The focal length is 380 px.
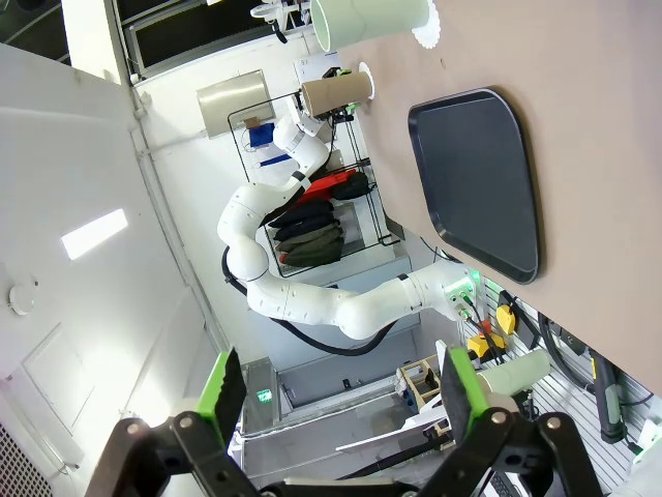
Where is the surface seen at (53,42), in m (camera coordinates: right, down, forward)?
(-3.080, -2.506, 3.024)

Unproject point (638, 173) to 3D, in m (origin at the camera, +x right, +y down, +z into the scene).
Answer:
(0.280, -0.076, 0.239)

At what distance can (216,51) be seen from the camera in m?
3.971

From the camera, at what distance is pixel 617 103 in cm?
23.2

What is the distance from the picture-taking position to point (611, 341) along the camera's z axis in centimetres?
34.2

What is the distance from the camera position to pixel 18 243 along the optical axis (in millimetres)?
1959

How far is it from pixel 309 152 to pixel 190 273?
13.262ft

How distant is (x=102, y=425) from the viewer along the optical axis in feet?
7.372

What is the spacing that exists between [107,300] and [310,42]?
3534 mm

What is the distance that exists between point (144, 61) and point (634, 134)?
508.2 cm

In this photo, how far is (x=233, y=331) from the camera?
495.3 centimetres

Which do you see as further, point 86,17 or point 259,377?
point 259,377

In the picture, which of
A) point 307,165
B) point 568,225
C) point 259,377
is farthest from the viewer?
point 259,377

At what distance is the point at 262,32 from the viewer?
3921 millimetres

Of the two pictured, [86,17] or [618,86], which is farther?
[86,17]

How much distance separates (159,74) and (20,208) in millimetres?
2765

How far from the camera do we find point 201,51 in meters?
3.961

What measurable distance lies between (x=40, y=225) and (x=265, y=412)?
147.50 inches

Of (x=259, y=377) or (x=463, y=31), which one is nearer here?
(x=463, y=31)

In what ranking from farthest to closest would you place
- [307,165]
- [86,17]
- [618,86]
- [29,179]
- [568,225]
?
[86,17] → [29,179] → [307,165] → [568,225] → [618,86]

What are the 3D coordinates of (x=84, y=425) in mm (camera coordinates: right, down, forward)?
(-1611, 1126, 2052)

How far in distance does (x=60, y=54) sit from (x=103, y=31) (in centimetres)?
58.6

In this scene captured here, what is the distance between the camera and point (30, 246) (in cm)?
208.6
